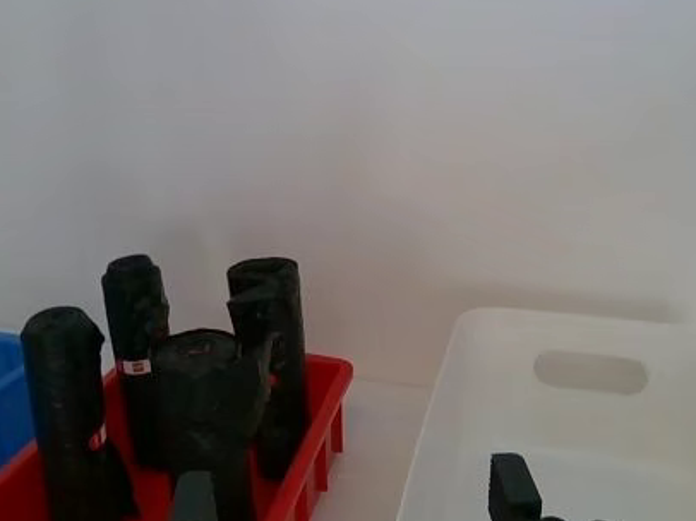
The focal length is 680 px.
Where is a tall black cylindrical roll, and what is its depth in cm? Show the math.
Pixel: (90, 496)
Opposite edges: (36, 438), (103, 425)
Apparent size = sqrt((103 - 36)**2 + (438 - 425)**2) = 68 px
True size ~ 3.7 cm
Distance from the camera = focal length * true size / apparent size = 680 * 3.7 / 68 = 37.0 cm
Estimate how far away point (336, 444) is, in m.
0.515
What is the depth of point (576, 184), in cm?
51.0
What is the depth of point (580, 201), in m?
0.514
